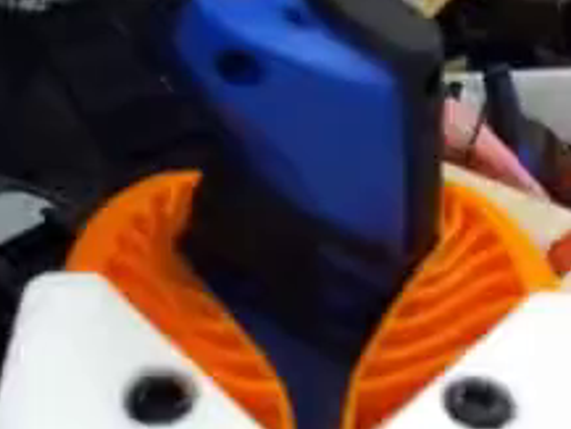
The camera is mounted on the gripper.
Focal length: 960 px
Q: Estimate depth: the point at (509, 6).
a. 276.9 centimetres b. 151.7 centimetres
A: a
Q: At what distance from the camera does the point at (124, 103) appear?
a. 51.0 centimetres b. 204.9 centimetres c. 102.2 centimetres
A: c
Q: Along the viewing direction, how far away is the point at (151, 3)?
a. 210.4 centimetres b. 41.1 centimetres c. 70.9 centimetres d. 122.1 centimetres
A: d
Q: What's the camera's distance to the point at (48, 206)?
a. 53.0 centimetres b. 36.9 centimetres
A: a
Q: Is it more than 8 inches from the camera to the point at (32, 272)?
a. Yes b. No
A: a
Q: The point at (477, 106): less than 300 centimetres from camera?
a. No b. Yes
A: b
